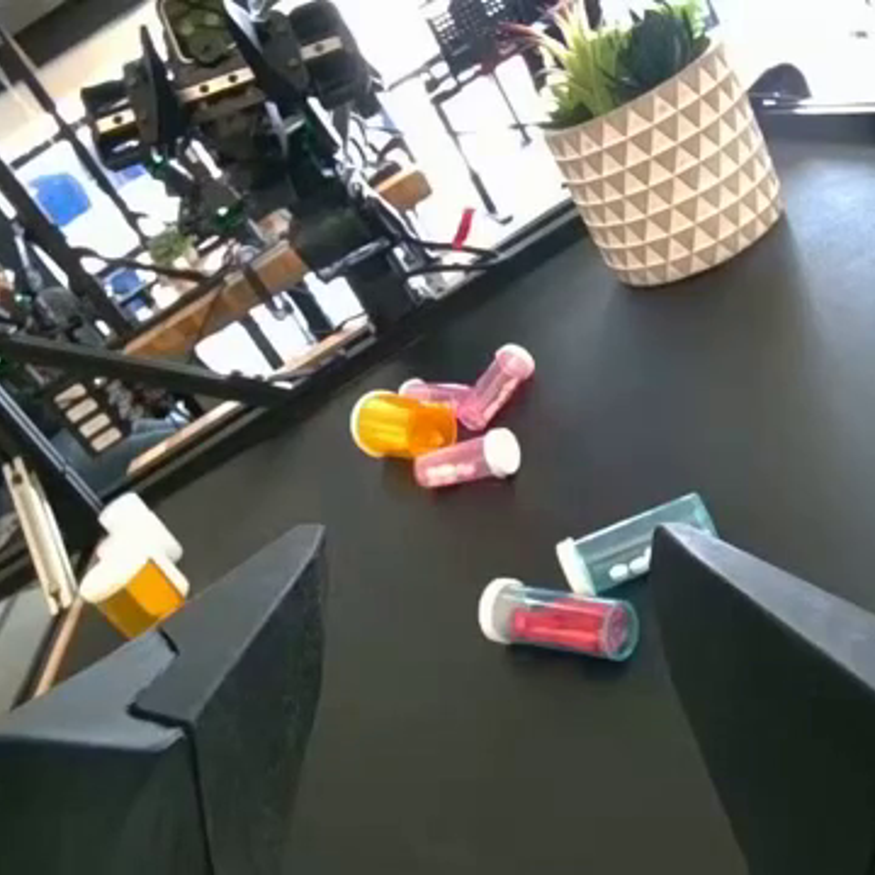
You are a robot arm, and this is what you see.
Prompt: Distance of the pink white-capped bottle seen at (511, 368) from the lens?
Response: Around 0.541 m.

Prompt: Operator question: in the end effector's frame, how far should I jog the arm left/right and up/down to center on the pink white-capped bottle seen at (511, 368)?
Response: Right 0.041 m, then down 0.090 m.

